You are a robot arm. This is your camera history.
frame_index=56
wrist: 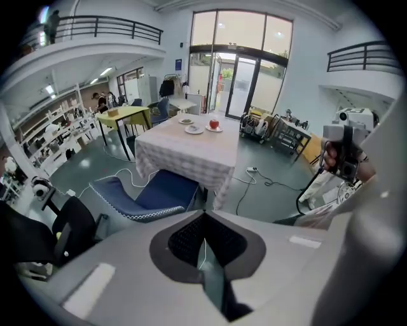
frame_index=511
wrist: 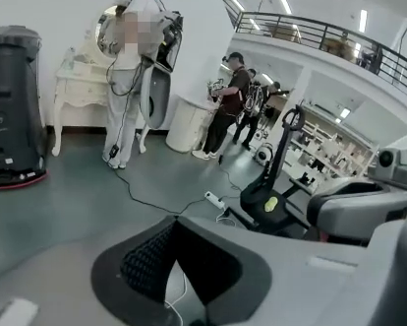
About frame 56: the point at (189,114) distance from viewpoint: 108.2 centimetres
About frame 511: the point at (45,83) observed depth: 81.2 centimetres
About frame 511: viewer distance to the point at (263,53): 348.1 centimetres
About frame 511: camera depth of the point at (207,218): 139.6 centimetres
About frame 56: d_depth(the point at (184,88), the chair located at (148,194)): 266.7 centimetres
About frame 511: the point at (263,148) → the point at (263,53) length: 273.4 centimetres
